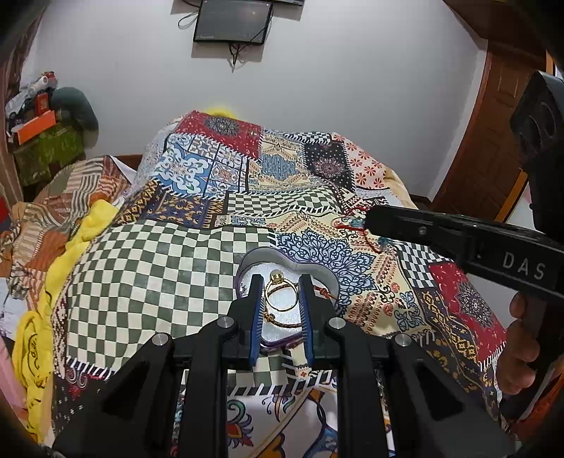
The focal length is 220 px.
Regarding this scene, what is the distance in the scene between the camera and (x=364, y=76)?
1.095 meters

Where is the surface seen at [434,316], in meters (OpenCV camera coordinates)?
(0.194, 0.114, 0.210)

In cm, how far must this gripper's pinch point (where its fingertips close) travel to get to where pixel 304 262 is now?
9.2

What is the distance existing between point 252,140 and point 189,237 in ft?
1.488

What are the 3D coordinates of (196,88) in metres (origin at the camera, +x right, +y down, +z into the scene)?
(-0.506, -0.812, 1.009)

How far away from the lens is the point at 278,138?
63.1 cm

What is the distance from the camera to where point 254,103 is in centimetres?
115.0

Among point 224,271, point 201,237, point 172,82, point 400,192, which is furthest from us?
point 172,82

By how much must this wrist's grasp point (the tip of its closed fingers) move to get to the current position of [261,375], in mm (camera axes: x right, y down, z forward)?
(-18, 92, 23)

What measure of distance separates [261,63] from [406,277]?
1282 millimetres

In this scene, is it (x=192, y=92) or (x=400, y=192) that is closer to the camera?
(x=400, y=192)

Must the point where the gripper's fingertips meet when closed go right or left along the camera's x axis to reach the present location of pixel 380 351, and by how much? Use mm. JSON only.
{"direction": "right", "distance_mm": 35}

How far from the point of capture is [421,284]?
25.9 centimetres

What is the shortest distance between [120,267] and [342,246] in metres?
0.273

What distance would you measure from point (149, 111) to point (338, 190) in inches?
49.97

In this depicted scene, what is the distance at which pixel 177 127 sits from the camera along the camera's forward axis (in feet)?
1.579

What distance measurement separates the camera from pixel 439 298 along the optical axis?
0.248m

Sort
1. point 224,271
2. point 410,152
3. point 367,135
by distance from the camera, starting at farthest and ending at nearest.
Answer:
1. point 410,152
2. point 367,135
3. point 224,271

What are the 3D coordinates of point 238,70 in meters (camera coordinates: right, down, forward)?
(-0.254, -0.903, 0.990)

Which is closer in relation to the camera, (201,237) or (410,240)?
(410,240)

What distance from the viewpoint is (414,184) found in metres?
1.798

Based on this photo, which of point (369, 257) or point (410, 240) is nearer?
point (410, 240)

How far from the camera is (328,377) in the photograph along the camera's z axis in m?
0.143

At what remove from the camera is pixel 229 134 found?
56.8 cm

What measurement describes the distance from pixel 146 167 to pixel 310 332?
1.610ft

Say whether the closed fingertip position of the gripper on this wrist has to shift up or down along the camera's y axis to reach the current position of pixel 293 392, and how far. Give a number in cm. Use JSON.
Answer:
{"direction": "down", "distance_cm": 10.0}

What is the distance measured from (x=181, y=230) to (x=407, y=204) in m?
0.591
